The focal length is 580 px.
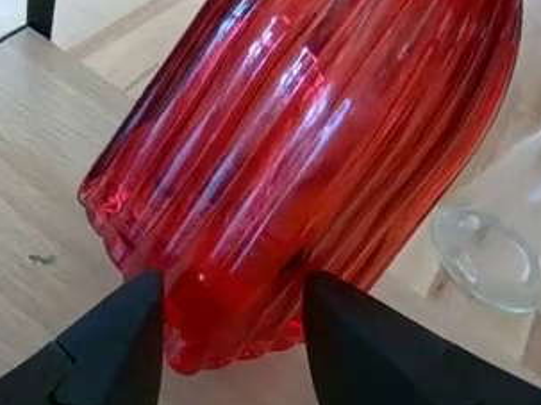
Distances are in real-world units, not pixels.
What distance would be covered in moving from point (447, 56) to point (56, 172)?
0.107m

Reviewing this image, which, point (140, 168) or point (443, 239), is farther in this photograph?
point (443, 239)

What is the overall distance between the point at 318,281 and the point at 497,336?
174 millimetres

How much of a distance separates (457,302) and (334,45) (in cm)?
18.3

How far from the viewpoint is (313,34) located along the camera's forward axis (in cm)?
9.7

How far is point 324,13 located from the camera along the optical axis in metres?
0.097

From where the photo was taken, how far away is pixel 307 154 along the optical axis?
3.83 inches

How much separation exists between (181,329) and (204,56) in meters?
0.051

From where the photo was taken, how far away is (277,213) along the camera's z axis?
9.9cm

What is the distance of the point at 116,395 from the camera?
0.062m

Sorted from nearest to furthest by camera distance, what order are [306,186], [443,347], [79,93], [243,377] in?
[443,347] → [306,186] → [243,377] → [79,93]

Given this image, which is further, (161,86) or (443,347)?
(161,86)

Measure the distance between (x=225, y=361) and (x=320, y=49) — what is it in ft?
0.196

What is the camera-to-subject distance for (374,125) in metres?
0.097

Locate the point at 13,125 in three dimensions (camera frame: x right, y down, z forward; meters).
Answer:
(-0.075, -0.022, 0.160)

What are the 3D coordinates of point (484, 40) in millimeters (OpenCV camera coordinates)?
(35, -27, 101)

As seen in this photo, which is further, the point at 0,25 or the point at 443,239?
the point at 443,239

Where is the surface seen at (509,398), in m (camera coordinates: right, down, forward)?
(0.025, 0.021, 0.065)

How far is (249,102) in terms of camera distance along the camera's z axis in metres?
0.101

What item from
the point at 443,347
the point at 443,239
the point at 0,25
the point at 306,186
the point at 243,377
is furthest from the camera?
the point at 443,239

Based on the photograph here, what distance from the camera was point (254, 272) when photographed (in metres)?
0.102

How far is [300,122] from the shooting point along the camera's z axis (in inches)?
3.84

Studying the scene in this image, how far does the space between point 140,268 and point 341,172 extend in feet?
0.142
